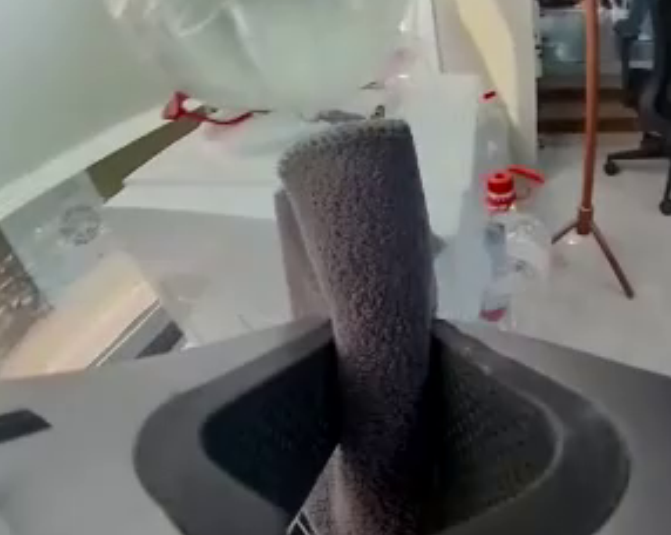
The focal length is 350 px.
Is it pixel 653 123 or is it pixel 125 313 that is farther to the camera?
pixel 653 123

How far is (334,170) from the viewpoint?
8.9 centimetres

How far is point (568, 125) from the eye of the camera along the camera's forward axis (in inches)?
69.51

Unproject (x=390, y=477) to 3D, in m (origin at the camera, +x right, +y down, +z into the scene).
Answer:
(0.015, 0.065, 0.108)

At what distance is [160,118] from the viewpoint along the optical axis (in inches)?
27.46

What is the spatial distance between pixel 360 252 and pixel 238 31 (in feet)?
0.511

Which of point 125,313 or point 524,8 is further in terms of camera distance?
point 524,8

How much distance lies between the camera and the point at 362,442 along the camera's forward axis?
10.8 cm

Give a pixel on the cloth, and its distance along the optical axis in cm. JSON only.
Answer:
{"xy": [362, 263], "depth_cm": 9.2}

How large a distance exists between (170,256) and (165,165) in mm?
77

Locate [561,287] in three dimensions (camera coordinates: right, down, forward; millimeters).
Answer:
(754, 106, 1090)

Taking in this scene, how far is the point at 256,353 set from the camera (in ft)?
0.284

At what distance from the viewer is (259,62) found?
0.595 ft

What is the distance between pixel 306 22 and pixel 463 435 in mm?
201

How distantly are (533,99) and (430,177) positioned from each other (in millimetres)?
1514

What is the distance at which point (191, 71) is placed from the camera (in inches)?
7.45

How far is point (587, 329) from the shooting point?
3.123 ft

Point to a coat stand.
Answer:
(590,1)

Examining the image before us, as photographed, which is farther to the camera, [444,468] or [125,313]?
[125,313]
